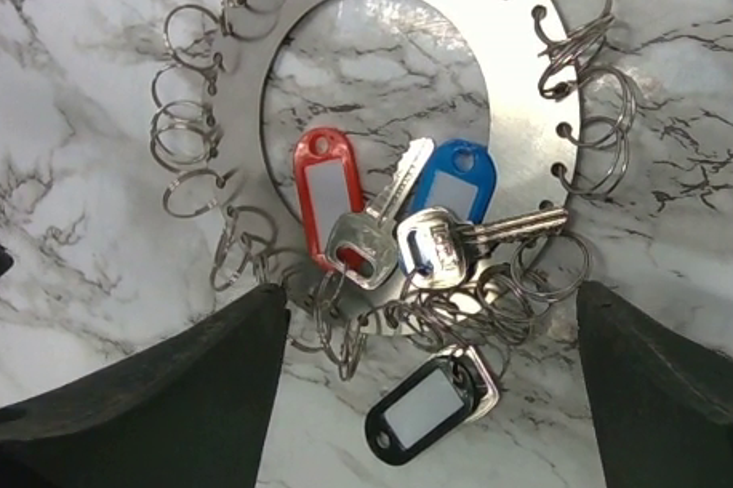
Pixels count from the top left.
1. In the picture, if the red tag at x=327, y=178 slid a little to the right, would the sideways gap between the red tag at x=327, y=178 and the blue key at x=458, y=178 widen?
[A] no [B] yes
A
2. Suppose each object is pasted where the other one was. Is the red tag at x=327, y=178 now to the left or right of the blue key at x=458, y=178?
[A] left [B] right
B
